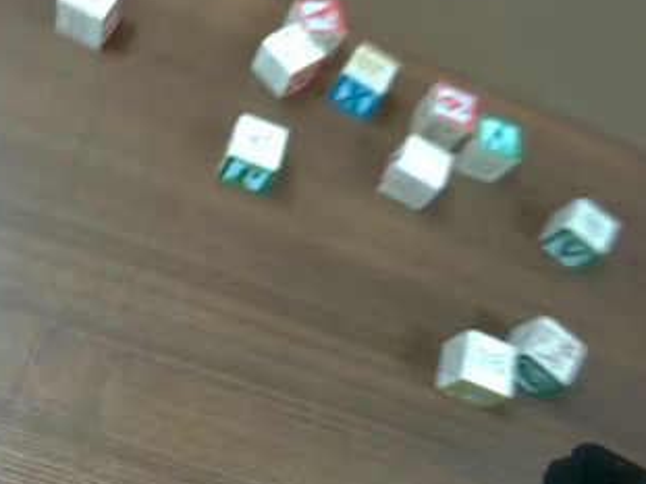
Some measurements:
Relative to the camera, the cat cube at 476,366 sits at a depth of 37 cm.
The camera sees the pale cube at 551,352 at a depth of 38 cm.
The span of the cat cube at 476,366 from edge to edge is 4 cm.
